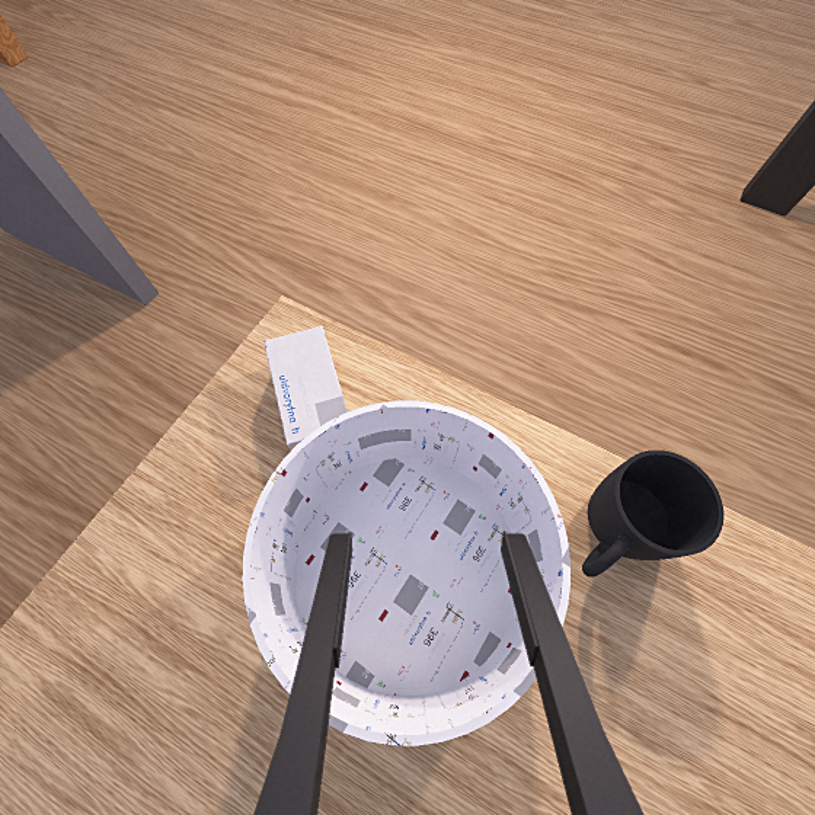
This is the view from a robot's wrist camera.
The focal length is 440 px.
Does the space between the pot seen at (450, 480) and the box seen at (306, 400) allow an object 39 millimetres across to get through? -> nope
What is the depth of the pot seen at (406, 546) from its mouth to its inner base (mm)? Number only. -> 112
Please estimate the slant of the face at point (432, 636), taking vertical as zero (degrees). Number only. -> 90
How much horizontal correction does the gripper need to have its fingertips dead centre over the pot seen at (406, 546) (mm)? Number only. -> 18
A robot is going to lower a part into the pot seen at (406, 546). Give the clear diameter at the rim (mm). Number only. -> 197
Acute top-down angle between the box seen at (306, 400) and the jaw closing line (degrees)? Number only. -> 72
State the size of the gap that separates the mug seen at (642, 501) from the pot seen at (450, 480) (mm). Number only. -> 38
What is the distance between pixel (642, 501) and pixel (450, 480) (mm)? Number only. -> 175
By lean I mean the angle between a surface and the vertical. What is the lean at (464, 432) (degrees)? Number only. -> 0
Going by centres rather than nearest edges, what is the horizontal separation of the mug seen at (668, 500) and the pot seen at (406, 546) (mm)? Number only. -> 205
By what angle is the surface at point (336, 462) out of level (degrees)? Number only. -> 89
